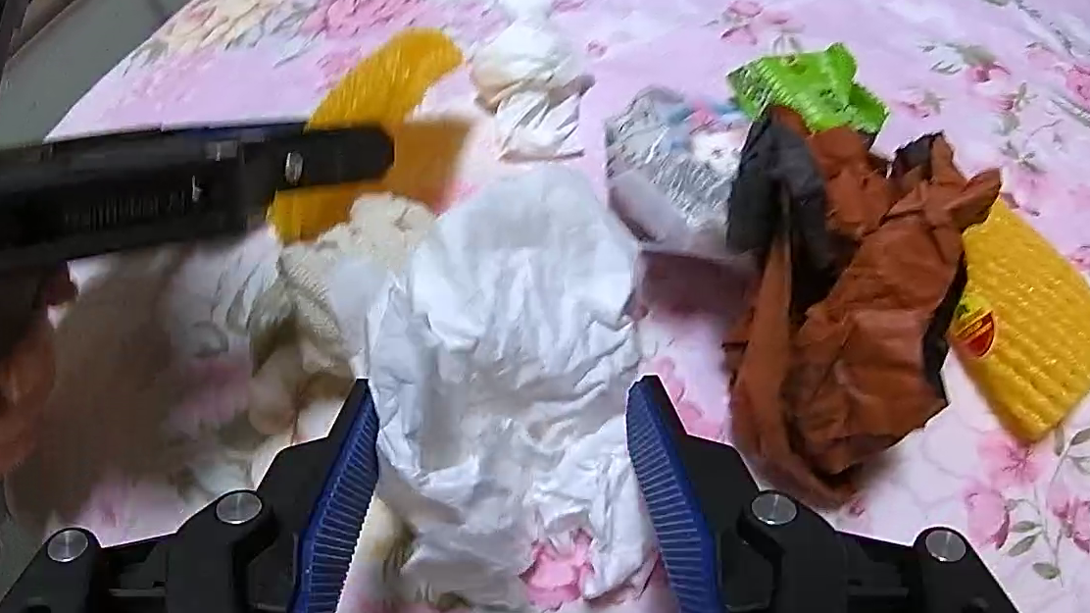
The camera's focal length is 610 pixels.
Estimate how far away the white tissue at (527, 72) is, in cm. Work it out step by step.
True size ≈ 4.0 cm
Endpoints: (478, 92), (573, 55)
Apparent size = sqrt((573 - 478)^2 + (92 - 55)^2) = 102 px
Depth = focal length * true size / apparent size = 610 * 4.0 / 102 = 23.9 cm
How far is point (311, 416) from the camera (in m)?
0.163
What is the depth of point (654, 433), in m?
0.101
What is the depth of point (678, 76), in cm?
23.0
